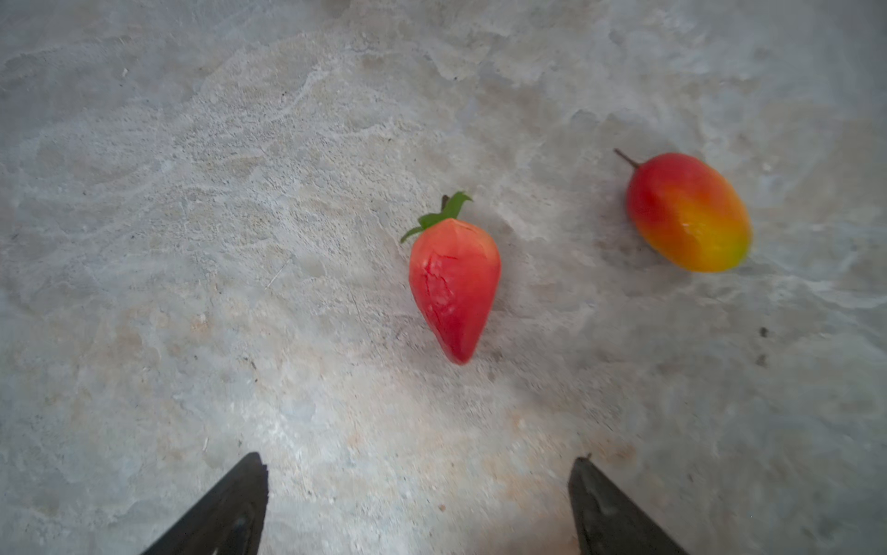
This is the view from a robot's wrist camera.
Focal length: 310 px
Can you see if the red strawberry is left of the fingertips? True or false?

false

In the gripper frame, what's the up/down move from the current aim to the red strawberry in millimeters?

up 32 mm

